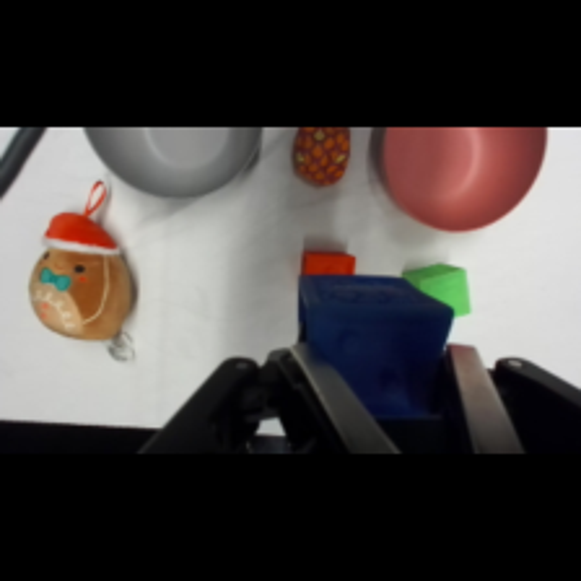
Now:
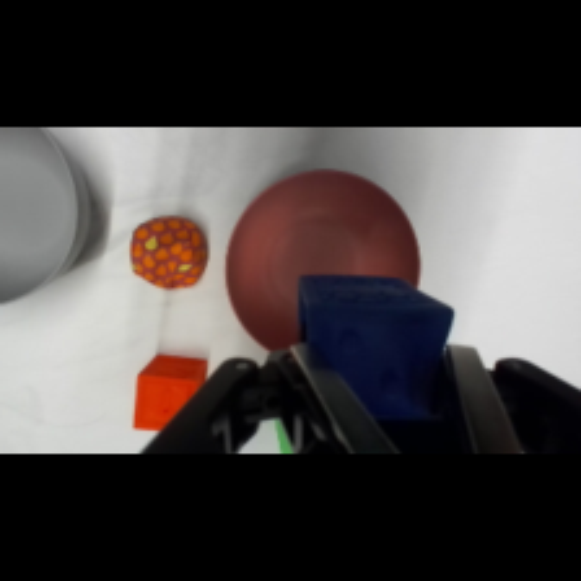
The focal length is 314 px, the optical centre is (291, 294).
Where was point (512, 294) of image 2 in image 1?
out of view
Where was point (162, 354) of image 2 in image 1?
[307, 250]
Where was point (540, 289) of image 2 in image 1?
out of view
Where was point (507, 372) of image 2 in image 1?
on the gripper
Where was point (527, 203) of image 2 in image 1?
out of view
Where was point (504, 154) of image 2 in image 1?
out of view
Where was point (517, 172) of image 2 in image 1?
out of view
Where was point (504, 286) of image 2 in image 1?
out of view
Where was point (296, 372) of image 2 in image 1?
on the gripper
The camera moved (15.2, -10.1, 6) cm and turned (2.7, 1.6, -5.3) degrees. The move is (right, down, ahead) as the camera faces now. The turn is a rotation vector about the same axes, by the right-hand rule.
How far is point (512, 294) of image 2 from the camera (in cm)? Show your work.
Match in image 1: out of view, so can't triangulate
Estimated depth ≈ 35.7 cm
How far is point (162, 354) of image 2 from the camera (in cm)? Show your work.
Match in image 1: (307, 250)
Lens distortion: small
With the camera's turn undone = (307, 250) rotated by (-2.7, -1.6, 5.3) degrees = (301, 266)
Shift in x = 301 - 162 = 139 px
Pixels from centre = 301 - 291 = 10 px
Depth = (focal length * move right - pixels from centre * move ahead) / shift = (314 * 15.2 - 10 * 6) / 139 = (4772.8 - 60) / 139 = 4712.8 / 139 = 33.9 cm
